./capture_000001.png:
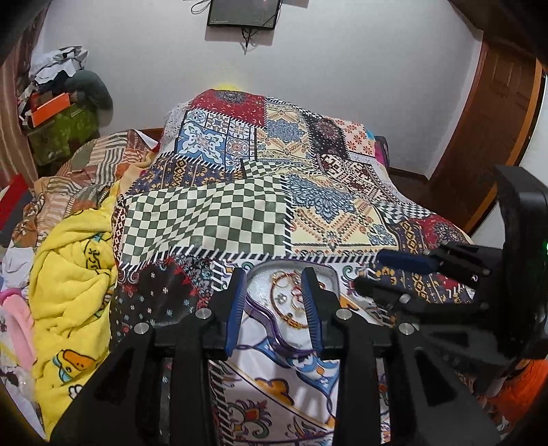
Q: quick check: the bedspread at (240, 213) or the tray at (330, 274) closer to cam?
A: the tray
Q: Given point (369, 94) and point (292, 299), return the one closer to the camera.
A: point (292, 299)
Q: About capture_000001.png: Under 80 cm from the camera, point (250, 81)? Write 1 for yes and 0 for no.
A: 0
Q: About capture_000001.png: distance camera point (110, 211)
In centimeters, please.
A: 31.6 cm
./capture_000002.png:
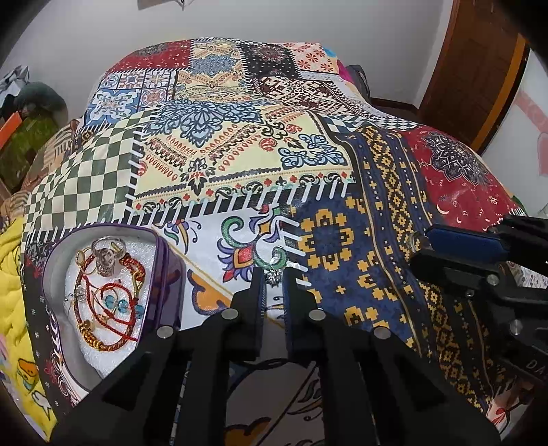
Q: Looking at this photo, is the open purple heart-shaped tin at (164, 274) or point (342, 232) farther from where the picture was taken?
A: point (342, 232)
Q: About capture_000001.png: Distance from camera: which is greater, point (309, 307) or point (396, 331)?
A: point (309, 307)
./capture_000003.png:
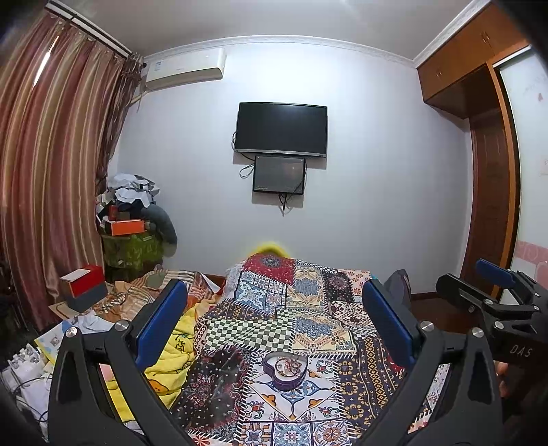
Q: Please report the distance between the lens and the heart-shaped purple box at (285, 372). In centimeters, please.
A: 36.8 cm
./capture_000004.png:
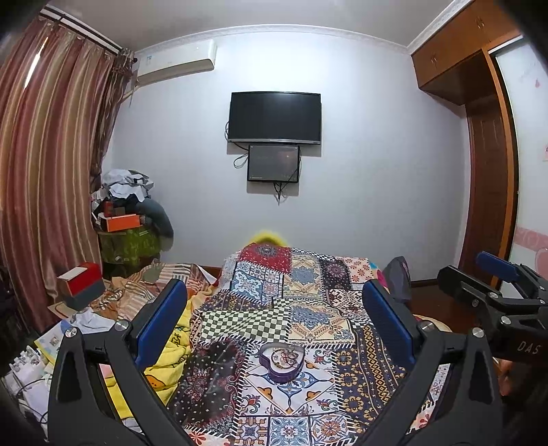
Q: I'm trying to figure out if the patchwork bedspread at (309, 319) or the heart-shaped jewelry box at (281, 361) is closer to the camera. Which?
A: the heart-shaped jewelry box
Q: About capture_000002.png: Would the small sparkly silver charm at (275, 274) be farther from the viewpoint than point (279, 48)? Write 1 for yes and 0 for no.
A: 0
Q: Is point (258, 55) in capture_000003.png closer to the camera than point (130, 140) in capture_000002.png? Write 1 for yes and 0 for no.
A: 0
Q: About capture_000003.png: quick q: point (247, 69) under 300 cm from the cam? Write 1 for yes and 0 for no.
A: 1
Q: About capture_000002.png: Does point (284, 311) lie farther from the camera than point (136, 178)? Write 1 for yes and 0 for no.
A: 0
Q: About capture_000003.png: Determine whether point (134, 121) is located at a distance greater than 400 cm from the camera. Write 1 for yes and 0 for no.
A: 0
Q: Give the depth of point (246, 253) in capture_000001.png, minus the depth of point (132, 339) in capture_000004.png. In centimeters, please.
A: 18.1 cm
